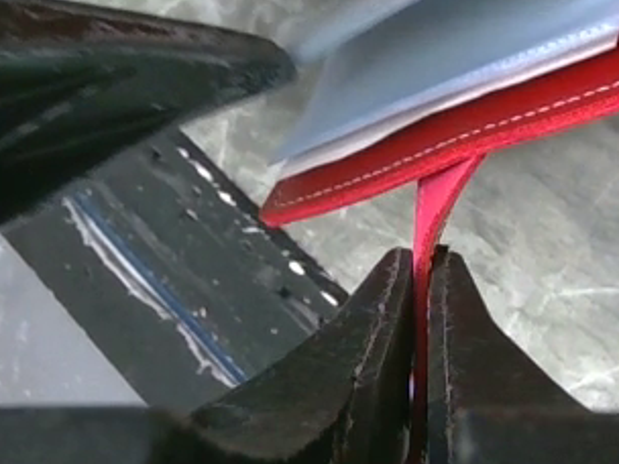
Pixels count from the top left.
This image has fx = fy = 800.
**Which would the camera see as farther away: the spot at pixel (312,68) or the spot at pixel (473,367)?**
spot at pixel (312,68)

**Checking: how far is the spot at pixel (367,346) from my camera right now? I need it in inches. Roughly is fine. Just the number.**
4

**How far is the spot at pixel (402,58) from me, looking through this camera? I need it in inches. Roughly is fine. Just the number.**
7

**Tell me whether the spot at pixel (247,239) is closer to the camera than the spot at pixel (591,70). Yes or no?**
no

**Tell me how far into the scene the spot at pixel (172,285) sits, measured from the camera. I need it in inches. Roughly is fine. Just the number.**
13

**Please determine how far apart the spot at pixel (367,346) and the spot at pixel (172,285) are. I need it in inches. Roughly is fine. Just the number.**
9

